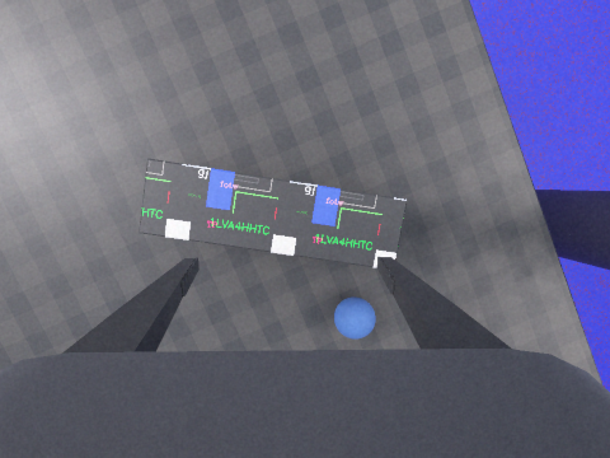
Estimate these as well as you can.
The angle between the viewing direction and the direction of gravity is 8 degrees.
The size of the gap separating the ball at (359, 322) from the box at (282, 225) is 2.9 centimeters.
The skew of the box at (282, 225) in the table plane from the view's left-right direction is 9 degrees.
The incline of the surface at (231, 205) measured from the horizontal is 0 degrees.
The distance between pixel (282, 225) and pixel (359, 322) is 8.5 centimeters.
